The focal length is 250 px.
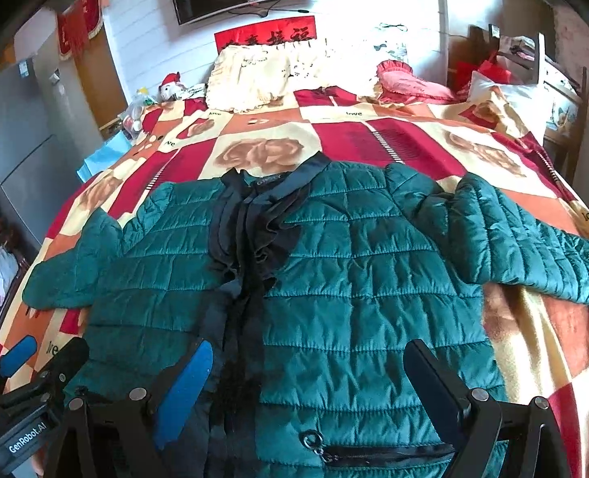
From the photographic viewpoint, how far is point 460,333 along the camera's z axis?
0.16 metres

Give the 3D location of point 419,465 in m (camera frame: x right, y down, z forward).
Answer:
(0.083, 0.146, 0.098)

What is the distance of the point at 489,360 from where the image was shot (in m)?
0.14

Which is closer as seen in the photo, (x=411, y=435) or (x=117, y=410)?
(x=117, y=410)

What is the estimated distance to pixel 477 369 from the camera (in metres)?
0.13

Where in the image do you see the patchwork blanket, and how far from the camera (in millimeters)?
(382, 139), 491 millimeters

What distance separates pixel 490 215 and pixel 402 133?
1.139ft

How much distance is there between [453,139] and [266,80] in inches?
31.03

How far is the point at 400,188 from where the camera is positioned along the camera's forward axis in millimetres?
290

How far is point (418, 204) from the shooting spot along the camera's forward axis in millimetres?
268

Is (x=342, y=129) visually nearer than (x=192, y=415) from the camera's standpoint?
No

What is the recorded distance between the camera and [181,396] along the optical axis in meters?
0.07

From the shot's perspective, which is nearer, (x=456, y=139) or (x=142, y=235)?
(x=142, y=235)

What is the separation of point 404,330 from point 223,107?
3.419 feet

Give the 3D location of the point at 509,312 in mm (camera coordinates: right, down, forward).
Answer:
(228, 69, 183)

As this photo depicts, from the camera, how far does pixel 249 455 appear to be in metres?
0.12

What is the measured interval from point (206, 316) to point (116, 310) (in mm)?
131

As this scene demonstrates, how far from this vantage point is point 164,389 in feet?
0.21
